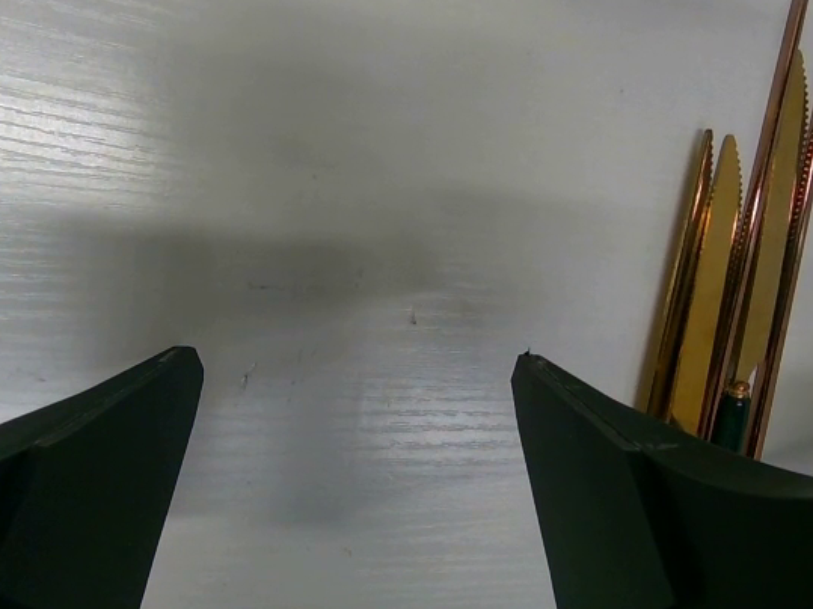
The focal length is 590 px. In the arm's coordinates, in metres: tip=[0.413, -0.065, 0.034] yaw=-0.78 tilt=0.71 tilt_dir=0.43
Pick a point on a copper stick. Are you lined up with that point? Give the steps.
Copper stick: pixel (765, 382)
Going straight down, the gripper lands at: (333, 341)
Offset right in the picture ≈ 0.163 m
Offset up in the picture ≈ -0.028 m
Picture right, in the arm's axes = (cos(yaw), sin(yaw)) = (cos(-0.78), sin(-0.78)) = (0.711, -0.703)
Picture up, in the arm's axes = (-sin(yaw), cos(yaw)) = (0.703, 0.711)
Move = offset right · picture right + offset up · picture up = 0.163 · (0.711, -0.703) + (-0.028) · (0.703, 0.711) = (0.096, -0.134) m
Target = tip + move = (0.413, -0.065) + (0.096, -0.134) = (0.509, -0.199) m
Distance to move = √(0.096² + (-0.134)²) = 0.165 m
Lined up (within 0.02 m)? 0.165 ≥ 0.02, so no
